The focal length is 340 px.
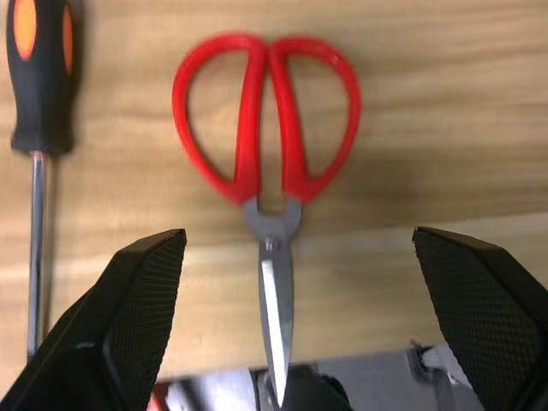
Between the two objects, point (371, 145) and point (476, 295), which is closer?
point (476, 295)

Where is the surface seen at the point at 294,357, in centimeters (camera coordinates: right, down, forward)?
(0.9, 6.8, 15.3)

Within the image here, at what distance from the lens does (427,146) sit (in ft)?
0.560

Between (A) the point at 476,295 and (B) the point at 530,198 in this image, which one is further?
(B) the point at 530,198

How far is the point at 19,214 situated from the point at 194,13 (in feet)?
0.426

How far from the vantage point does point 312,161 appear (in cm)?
16.5

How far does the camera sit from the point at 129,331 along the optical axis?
0.063m

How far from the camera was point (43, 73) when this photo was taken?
0.146 meters

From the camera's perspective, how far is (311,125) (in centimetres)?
16.7

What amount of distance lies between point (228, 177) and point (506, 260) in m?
0.119

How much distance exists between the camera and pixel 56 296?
0.152 metres

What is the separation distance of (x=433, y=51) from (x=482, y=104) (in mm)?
38

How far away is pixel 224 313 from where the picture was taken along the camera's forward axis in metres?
0.153

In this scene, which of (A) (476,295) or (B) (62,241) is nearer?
(A) (476,295)

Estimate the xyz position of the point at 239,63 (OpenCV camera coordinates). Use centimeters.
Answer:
(-1.7, -7.2, 16.8)

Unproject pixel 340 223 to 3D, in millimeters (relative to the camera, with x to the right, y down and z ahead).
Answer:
(32, 7, 163)

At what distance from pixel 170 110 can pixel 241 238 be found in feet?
0.240

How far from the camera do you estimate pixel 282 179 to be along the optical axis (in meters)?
0.161

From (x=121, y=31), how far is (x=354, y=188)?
0.463 feet

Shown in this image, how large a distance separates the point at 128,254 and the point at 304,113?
0.387ft

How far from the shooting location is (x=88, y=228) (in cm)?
15.8
